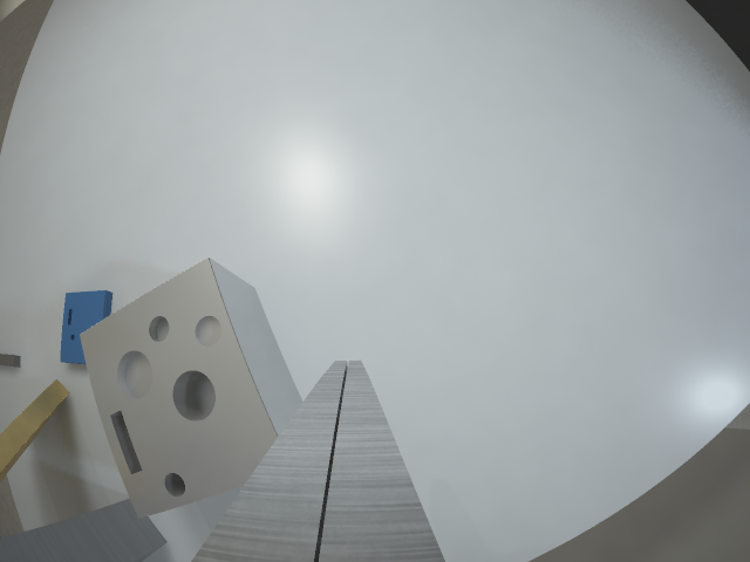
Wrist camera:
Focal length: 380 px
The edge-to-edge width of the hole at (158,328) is 1.5 cm.
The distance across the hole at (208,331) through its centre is 1.7 cm.
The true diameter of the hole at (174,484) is 1.5 cm.
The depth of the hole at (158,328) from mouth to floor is 0.8 cm.
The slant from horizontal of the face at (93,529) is 90°.
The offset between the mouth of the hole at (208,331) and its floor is 0.4 cm.
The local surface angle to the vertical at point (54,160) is 90°.
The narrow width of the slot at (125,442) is 1.1 cm.
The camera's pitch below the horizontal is 75°.
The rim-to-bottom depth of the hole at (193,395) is 2.3 cm.
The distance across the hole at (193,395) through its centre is 2.9 cm.
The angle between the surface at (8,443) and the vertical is 0°.
